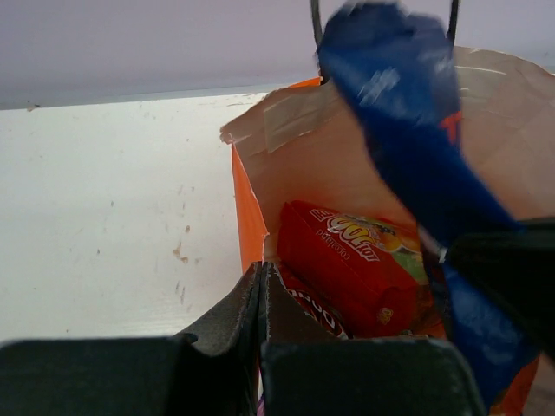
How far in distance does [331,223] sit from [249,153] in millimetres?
113

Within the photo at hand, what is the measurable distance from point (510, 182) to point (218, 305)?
21.7cm

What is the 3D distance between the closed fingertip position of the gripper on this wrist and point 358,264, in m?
0.134

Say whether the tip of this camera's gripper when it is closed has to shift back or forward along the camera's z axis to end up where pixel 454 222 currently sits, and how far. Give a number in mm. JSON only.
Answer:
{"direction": "back", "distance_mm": 30}

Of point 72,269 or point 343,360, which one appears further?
point 72,269

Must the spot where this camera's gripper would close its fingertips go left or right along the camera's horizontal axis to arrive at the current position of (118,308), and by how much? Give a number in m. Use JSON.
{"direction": "left", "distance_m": 0.175}

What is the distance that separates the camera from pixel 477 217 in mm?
113

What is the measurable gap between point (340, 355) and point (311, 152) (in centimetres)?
22.4

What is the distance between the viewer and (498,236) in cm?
11.0

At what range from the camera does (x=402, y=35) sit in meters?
0.108

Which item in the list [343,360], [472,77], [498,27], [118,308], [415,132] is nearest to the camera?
[343,360]

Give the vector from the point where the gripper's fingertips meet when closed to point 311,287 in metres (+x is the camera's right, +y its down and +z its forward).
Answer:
(0.033, 0.042, 0.145)

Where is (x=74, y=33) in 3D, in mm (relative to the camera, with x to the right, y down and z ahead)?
(-258, -219, 412)

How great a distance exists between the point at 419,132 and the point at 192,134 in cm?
40.6

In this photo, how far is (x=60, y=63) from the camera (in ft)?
1.472

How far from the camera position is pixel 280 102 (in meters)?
0.194

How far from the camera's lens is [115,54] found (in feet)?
1.459

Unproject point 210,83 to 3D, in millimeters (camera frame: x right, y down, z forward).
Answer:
(-110, -191, 506)

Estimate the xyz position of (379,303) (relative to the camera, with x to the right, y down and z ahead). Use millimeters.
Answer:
(71, 68, 248)

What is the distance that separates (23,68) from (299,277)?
18.30 inches

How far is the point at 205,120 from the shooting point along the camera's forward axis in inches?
18.63

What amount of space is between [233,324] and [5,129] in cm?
54.4

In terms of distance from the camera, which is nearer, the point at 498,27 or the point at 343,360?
the point at 343,360

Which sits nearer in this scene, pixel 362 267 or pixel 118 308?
pixel 362 267

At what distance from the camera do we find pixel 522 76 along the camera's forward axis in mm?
186

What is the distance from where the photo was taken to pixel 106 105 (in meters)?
0.478

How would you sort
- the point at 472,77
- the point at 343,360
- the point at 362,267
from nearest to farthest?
the point at 343,360
the point at 472,77
the point at 362,267
